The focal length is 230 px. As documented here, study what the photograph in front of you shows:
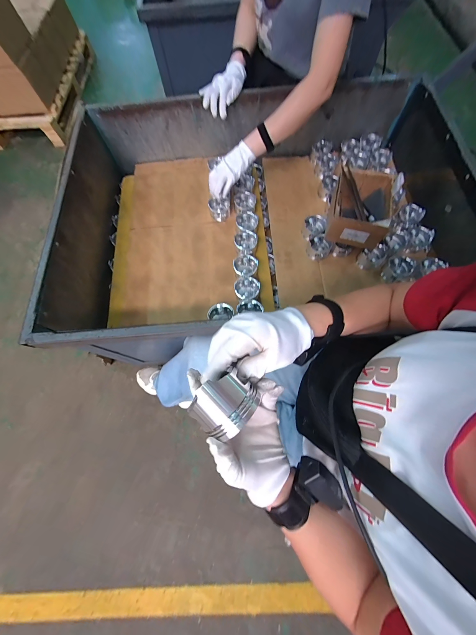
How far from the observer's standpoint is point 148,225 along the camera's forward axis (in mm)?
810

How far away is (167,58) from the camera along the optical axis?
104.0cm

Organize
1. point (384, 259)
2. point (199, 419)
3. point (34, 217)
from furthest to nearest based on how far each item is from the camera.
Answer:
point (34, 217) > point (384, 259) > point (199, 419)

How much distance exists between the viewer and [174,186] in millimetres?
872

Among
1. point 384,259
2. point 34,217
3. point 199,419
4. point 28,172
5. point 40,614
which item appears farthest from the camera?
point 28,172

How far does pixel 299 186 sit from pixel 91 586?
5.597 ft

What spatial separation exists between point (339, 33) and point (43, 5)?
2.205 metres

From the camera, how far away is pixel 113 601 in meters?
0.864

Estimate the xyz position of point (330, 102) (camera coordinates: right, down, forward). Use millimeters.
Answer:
(301, -698, 754)

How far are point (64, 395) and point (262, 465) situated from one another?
1.223 meters

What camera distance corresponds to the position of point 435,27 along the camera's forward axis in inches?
48.21

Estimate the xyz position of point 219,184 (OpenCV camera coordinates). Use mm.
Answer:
(-56, -409, 716)

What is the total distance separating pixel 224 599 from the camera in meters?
0.848

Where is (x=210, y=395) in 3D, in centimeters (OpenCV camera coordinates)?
(-2.9, 8.2, 24.5)

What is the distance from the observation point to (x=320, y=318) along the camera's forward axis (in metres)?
0.308

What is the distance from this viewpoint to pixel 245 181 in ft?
2.685

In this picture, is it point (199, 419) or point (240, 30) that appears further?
point (240, 30)

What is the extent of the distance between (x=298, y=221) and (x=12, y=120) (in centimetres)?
211.7

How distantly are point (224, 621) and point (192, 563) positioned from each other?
207mm

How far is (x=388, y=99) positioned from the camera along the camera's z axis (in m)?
0.769

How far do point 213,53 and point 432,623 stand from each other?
4.947 feet

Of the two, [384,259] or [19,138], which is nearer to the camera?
[384,259]

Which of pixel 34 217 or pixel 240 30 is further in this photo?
pixel 34 217
